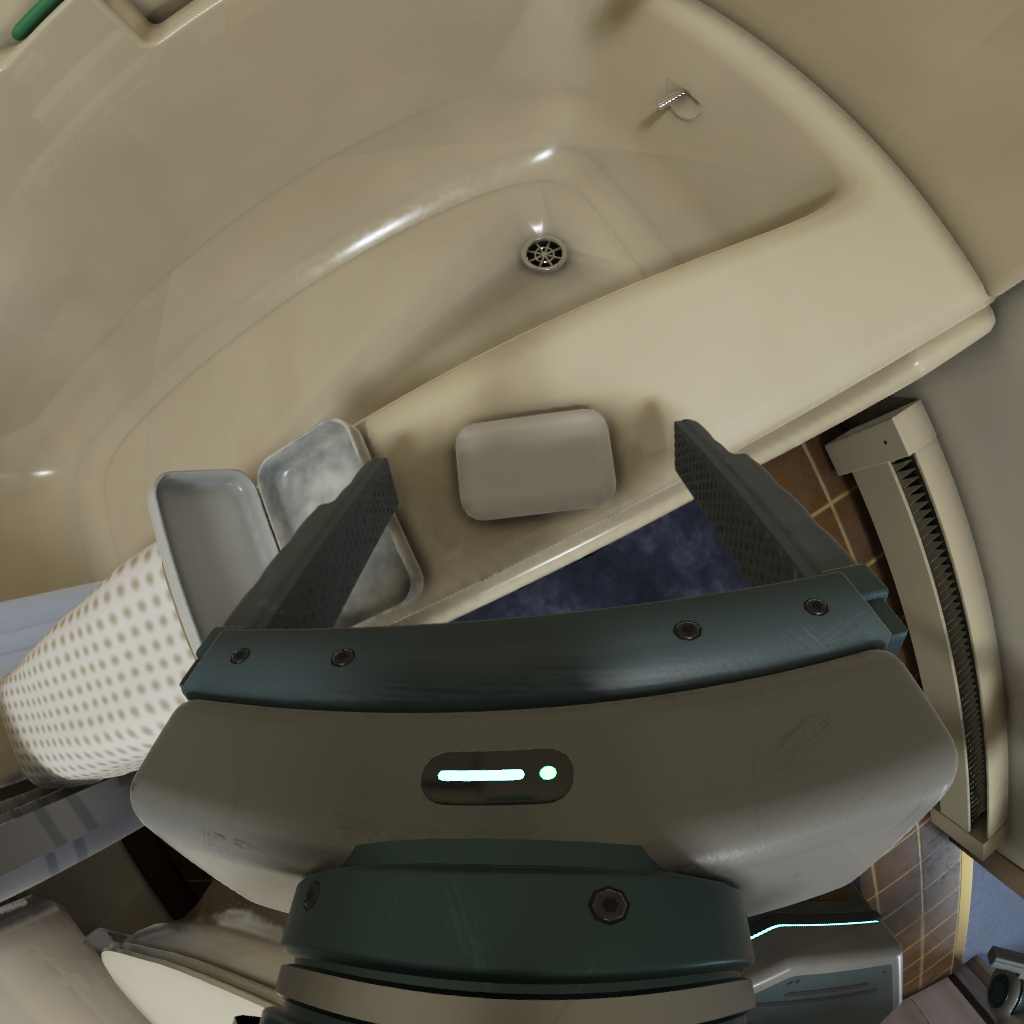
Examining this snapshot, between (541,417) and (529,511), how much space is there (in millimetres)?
49

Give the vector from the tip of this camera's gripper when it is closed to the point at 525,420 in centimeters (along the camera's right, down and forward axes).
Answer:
(-0.2, -2.5, 3.0)

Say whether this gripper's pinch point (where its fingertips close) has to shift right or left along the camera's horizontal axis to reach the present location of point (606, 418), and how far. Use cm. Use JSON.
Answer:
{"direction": "right", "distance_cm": 4.4}

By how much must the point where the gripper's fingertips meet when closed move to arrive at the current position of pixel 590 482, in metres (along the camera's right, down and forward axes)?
(0.030, 0.008, 0.021)

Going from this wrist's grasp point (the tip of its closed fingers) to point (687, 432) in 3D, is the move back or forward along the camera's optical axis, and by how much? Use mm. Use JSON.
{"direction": "back", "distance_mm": 28}

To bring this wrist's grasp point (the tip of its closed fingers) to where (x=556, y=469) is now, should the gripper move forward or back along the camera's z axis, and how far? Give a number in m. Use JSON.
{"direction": "forward", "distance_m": 0.024}

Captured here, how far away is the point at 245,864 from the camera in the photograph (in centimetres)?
4.6

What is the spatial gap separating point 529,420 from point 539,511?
4.7cm

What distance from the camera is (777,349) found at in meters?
0.25

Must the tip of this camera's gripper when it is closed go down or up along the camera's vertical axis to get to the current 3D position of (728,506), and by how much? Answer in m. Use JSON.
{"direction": "down", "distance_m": 0.020}

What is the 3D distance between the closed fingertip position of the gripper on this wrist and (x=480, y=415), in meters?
0.07

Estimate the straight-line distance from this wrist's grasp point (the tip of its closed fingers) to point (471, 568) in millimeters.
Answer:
83

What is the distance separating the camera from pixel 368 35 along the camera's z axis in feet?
1.10

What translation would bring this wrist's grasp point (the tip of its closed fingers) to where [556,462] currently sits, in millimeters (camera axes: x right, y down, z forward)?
(13, -2, 24)

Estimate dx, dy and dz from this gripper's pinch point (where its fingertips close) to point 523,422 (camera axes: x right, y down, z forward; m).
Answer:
(-0.003, -0.024, 0.029)

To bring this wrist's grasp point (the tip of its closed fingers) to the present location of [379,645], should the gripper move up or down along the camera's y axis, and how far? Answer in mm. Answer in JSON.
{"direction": "down", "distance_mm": 46}

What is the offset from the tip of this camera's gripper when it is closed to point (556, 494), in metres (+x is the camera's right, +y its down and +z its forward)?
(0.013, 0.014, 0.024)

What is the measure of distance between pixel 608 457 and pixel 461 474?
7.5 cm

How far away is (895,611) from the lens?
563 mm

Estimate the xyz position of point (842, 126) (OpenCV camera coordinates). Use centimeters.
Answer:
(30.2, -35.2, 24.7)
